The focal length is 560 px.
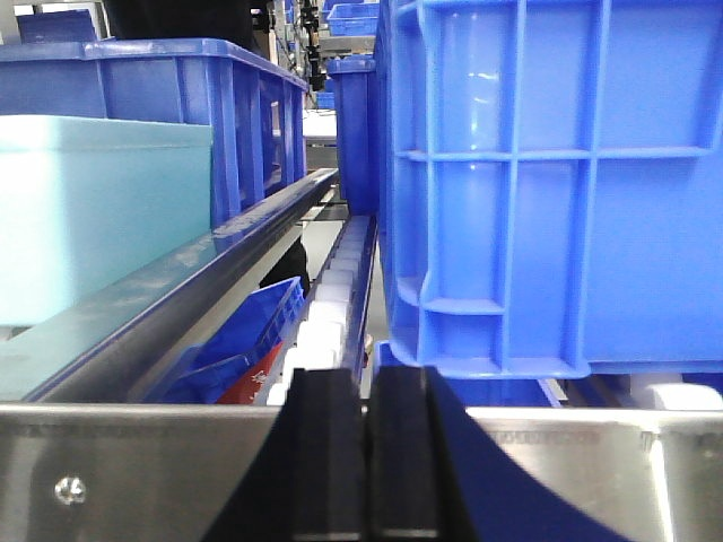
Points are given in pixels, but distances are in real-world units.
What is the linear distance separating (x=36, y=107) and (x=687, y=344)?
50.9cm

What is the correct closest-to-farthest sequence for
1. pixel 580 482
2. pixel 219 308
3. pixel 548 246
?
pixel 580 482
pixel 548 246
pixel 219 308

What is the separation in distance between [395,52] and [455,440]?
17.6 cm

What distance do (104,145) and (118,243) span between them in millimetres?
59

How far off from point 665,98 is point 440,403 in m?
0.172

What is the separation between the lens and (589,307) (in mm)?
233

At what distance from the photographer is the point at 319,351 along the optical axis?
0.285 meters

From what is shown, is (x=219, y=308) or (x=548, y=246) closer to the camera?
(x=548, y=246)

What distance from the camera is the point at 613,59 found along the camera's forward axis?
0.203 meters

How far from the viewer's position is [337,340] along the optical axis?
29.8cm

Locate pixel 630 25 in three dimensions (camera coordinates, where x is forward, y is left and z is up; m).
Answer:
(0.199, -0.096, 0.081)

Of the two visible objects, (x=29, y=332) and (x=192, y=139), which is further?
(x=192, y=139)

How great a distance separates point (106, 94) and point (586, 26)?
16.08 inches

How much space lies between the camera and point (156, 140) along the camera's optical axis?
38.4 cm

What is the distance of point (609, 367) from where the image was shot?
0.247 m

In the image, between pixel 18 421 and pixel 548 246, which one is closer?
pixel 18 421

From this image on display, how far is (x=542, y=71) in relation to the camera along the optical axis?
20.5 cm

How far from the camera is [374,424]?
0.294ft

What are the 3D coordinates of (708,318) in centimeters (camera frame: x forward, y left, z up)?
(23.4, -14.5, -2.7)

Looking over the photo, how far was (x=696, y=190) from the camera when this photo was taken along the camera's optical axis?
0.711ft

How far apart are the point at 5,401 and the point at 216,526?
0.554 feet

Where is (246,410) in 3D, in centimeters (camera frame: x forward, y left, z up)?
(18.1, 3.7, -5.1)

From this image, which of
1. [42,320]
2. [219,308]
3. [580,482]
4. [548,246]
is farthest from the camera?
[219,308]
